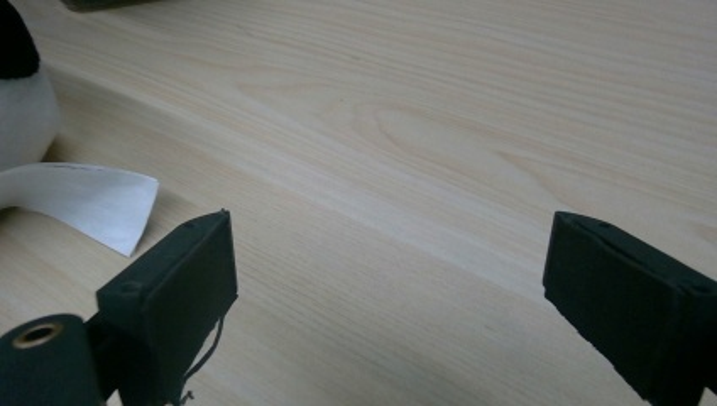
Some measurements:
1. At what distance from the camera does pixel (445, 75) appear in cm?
Roughly 22.5 cm from the viewpoint.
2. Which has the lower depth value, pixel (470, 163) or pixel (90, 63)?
Pixel (470, 163) sits closer.
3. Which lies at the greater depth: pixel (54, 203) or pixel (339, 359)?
Pixel (54, 203) is more distant.
